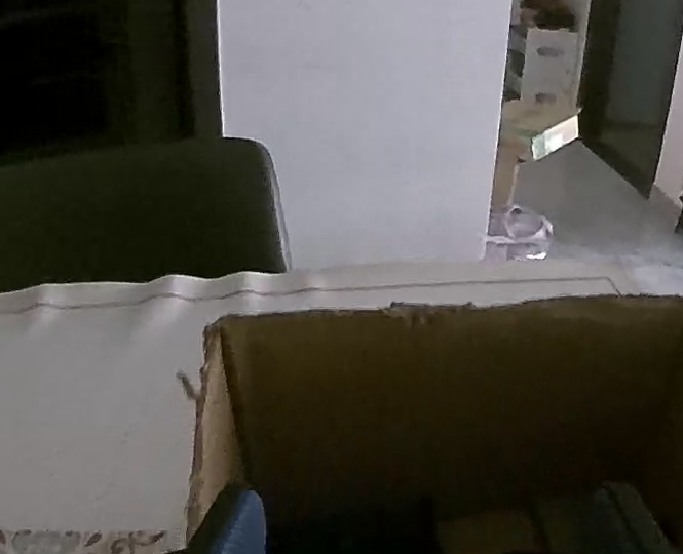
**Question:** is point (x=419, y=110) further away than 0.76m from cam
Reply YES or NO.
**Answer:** YES

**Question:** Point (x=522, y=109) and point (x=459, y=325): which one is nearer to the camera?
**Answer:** point (x=459, y=325)

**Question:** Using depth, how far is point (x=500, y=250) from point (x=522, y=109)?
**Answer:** approximately 0.63m

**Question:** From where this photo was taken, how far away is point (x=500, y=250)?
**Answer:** approximately 1.66m

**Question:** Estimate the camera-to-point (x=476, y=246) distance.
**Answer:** approximately 1.50m

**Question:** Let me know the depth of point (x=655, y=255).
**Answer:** approximately 2.16m

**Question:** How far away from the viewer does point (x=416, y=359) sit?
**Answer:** approximately 0.27m

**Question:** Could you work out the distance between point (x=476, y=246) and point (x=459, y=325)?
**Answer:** approximately 1.27m

